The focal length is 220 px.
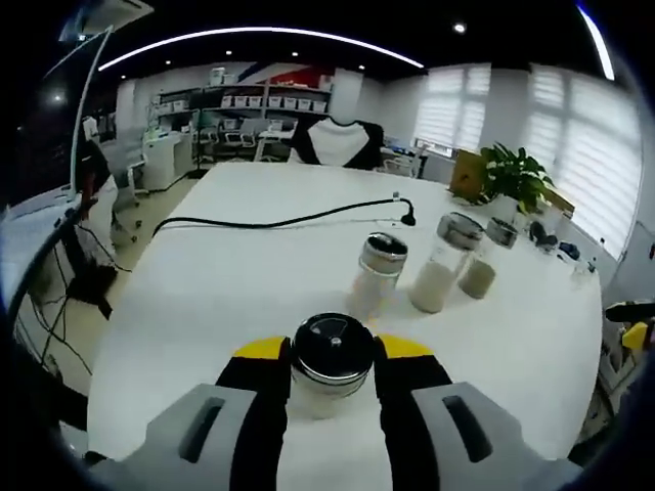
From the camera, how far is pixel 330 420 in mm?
128

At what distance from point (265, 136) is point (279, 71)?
243.9 cm

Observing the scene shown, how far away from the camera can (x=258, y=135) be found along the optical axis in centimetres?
336.9

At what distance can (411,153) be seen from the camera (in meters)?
2.964

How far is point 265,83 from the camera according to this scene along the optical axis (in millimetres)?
3480

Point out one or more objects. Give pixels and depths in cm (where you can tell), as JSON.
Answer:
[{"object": "seasoning bottle", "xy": [330, 348], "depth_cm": 9.7}, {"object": "black cable", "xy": [275, 224]}, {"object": "potted plant", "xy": [512, 172], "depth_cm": 63.7}]

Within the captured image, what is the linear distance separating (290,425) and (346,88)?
17.312ft

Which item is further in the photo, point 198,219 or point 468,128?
point 468,128

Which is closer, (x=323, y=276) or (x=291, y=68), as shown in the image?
(x=323, y=276)

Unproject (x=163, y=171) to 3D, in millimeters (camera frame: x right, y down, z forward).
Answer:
(-2339, -989, 2121)

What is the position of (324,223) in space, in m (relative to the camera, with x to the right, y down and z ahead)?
(-0.019, -0.040, 0.427)

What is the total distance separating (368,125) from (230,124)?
13.462 feet

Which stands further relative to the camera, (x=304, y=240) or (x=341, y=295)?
(x=304, y=240)

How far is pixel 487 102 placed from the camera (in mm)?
1905

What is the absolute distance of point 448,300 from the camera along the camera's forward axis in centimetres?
27.9

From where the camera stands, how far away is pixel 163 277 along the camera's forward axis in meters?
0.216

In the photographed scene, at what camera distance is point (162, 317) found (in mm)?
168

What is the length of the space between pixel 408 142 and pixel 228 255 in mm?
4341
